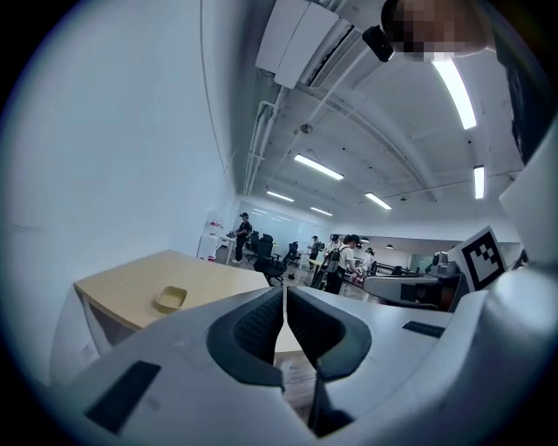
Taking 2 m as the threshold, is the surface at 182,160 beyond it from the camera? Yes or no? No
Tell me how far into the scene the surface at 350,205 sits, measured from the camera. Estimated at 5.31 m.
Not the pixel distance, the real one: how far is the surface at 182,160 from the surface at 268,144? My estimate is 3.04 m.
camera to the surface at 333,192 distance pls Maybe 5.10 m.
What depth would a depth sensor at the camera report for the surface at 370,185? It's roughly 3.71 m from the lens.
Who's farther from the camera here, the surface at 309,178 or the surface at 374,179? I'd go with the surface at 309,178.
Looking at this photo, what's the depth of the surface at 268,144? Maybe 3.33 m.
